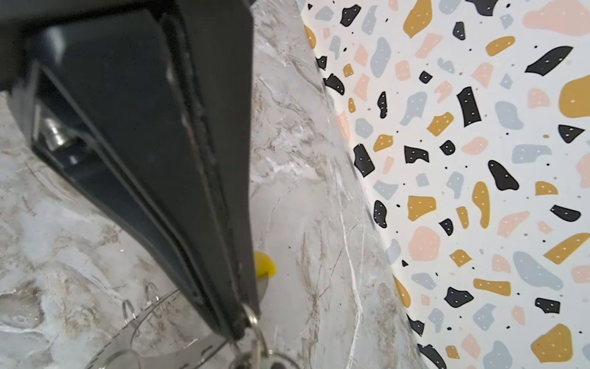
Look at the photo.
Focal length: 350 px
the spot at pixel (209, 271) distance to camera:
82mm
the spot at pixel (473, 61) → the spot at pixel (32, 220) length:
597mm
Euclidean distance the spot at pixel (209, 271) to the spot at pixel (28, 300):
266mm
the spot at pixel (406, 254) range from camera:
658mm
farther one between the spot at pixel (438, 350) and the spot at pixel (28, 300):
the spot at pixel (438, 350)
camera depth of the spot at pixel (340, 296):
525mm
measured depth of the spot at pixel (473, 61):
554mm
